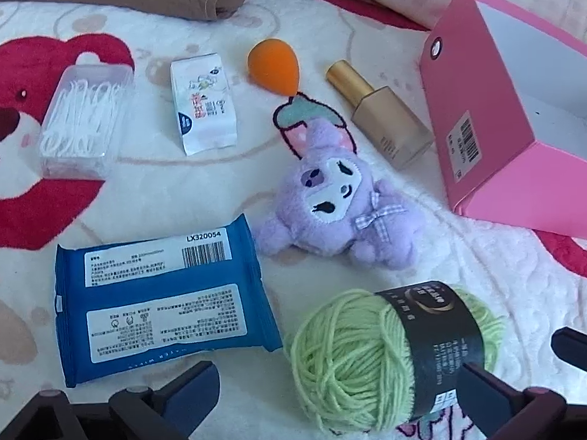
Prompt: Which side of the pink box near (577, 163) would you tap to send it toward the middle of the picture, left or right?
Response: Right.

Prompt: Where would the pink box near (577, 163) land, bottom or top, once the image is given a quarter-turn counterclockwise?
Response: Top.

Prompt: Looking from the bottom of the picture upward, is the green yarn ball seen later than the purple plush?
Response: No.

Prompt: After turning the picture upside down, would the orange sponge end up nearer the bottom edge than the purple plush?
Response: Yes.

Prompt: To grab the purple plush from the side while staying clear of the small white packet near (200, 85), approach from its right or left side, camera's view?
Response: Right.

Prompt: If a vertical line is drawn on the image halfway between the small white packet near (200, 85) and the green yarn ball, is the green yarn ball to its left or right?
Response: Right.

